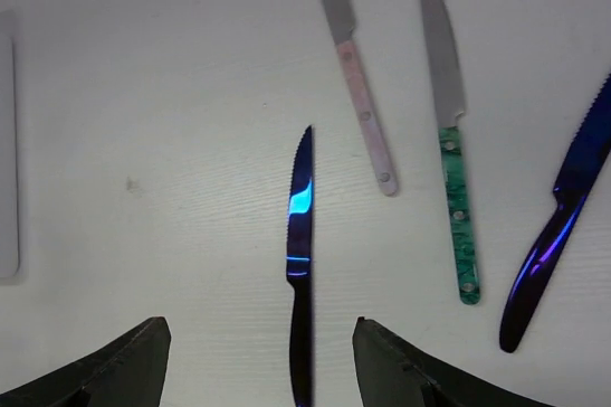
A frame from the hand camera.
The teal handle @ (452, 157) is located twenty centimetres from the end effector's fingertips.
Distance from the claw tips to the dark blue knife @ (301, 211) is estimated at nineteen centimetres.
